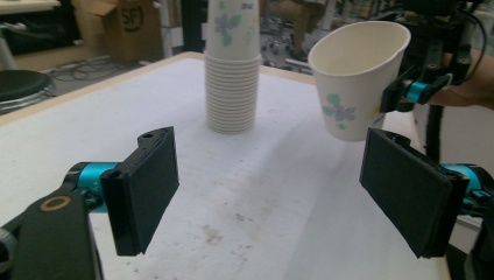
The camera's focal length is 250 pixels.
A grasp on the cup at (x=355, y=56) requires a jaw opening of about 0.062 m.
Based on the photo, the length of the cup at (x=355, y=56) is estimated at 0.097 m.
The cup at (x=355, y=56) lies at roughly 0.218 m from the camera.
